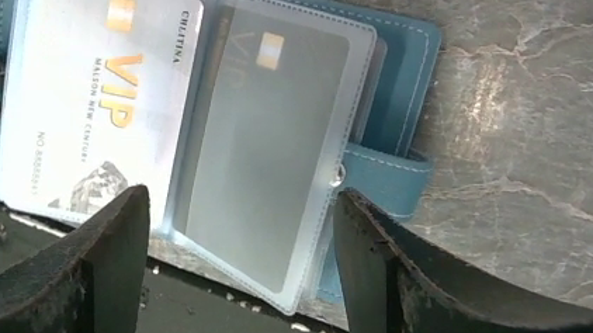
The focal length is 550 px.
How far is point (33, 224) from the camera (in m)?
0.239
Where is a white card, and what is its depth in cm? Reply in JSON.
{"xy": [101, 63], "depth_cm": 19.1}
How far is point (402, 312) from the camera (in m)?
0.088
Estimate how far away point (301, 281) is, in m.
0.188
